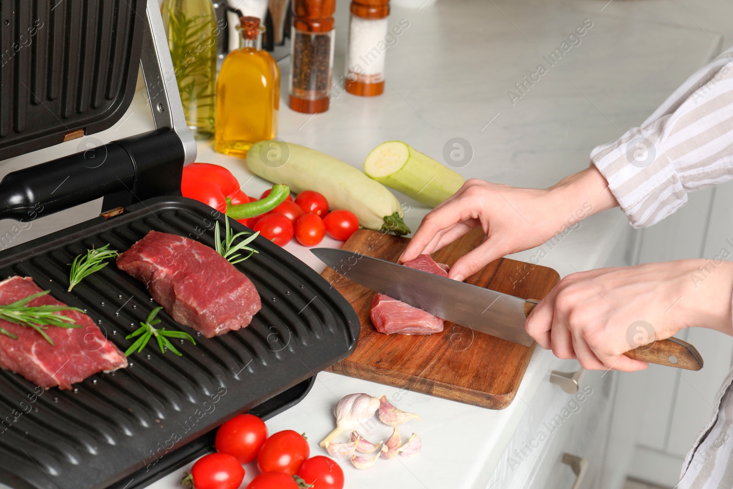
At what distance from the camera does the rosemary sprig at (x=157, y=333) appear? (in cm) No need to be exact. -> That's 76 centimeters.
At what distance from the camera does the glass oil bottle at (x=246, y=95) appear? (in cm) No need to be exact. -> That's 113 centimeters.
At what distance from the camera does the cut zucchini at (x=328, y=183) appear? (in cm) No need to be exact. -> That's 107 centimeters.
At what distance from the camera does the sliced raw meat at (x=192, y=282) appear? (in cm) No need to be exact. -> That's 79 centimeters.
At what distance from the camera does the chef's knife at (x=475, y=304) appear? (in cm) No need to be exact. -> That's 85 centimeters.
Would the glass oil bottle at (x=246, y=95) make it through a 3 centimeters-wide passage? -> No.
